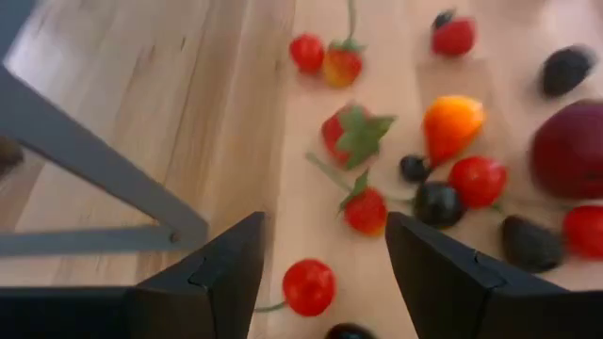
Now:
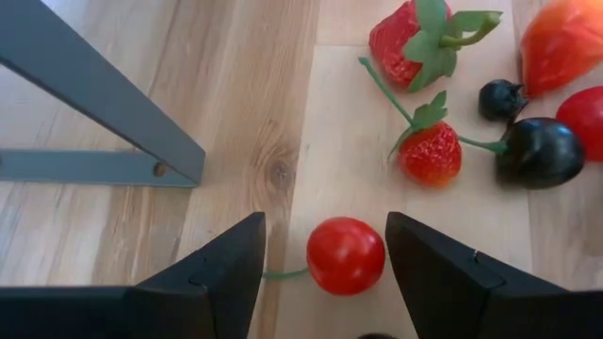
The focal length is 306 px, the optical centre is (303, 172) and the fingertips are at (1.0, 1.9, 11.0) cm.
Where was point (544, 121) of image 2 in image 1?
[436, 184]
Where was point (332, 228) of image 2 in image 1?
[300, 268]
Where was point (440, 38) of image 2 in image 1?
[361, 135]
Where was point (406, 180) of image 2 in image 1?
[351, 230]
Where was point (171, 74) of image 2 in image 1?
[180, 165]
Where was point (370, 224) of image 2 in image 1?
[329, 264]
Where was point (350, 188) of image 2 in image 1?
[313, 239]
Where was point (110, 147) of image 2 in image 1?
[135, 223]
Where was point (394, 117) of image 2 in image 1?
[339, 187]
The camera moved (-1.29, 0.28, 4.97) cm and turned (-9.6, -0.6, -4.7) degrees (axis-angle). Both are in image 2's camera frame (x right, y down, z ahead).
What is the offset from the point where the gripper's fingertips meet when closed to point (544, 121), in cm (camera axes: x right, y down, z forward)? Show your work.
Match in image 1: (436, 184)
Lens distortion: small
Without the rotation = (436, 184) rotated by (9.6, 0.6, 4.7) degrees = (441, 144)
Parallax in x = 441 - 544 = -103 px
Pixels from centre = 441 - 303 = 138 px
Depth = (focal length * move right - pixels from centre * move ahead) / parallax = (306 * (-1.29) - 138 * 4.97) / (-103) = (-394.74 - 685.86) / (-103) = -1080.6 / (-103) = 10.5 cm
Right of the camera = (x - centre x) * depth / focal length = (544 - 303) * 10.5 / 306 = 8.3 cm
Down from the camera = (y - centre y) * depth / focal length = (121 - 172) * 10.5 / 306 = -1.8 cm
Offset = (right, down, depth) - fingertips = (8.3, -1.8, 10.5) - (1.0, 1.9, 11.0) = (7.3, -3.7, -0.5) cm
Is that point where the fingertips would close? no
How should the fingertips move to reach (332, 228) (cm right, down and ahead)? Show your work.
Match in image 1: (300, 268)
Lens distortion: small
Without the rotation = (300, 268) rotated by (9.6, 0.6, 4.7) degrees = (298, 214)
Parallax in x = 298 - 332 = -34 px
Pixels from centre = 298 - 303 = -5 px
Depth = (focal length * move right - pixels from centre * move ahead) / parallax = (306 * (-1.29) - (-5) * 4.97) / (-34) = (-394.74 - (-24.85)) / (-34) = -369.89 / (-34) = 10.9 cm
Right of the camera = (x - centre x) * depth / focal length = (332 - 303) * 10.9 / 306 = 1.0 cm
Down from the camera = (y - centre y) * depth / focal length = (228 - 172) * 10.9 / 306 = 2.0 cm
Offset = (right, down, depth) - fingertips = (1.0, 2.0, 10.9) - (1.0, 1.9, 11.0) = (0.0, 0.1, -0.1) cm
Is that point where the fingertips would close? yes
